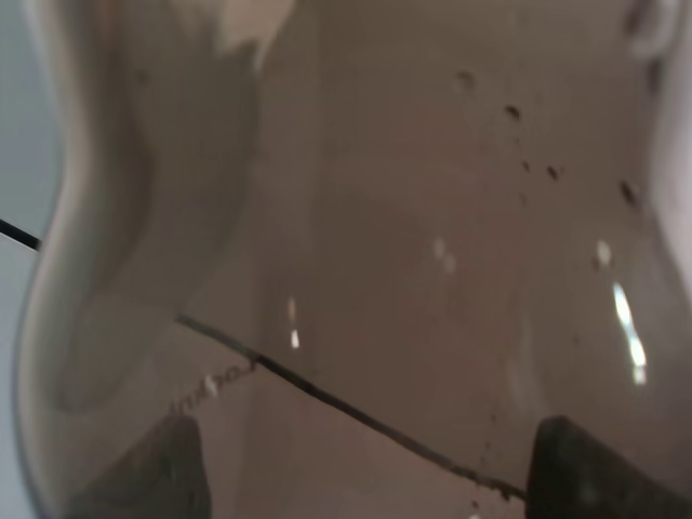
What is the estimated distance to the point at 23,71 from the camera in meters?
0.324

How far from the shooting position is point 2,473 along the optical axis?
322 mm

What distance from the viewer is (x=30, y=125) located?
325 mm

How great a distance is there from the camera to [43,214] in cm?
32.7

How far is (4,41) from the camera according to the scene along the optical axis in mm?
323
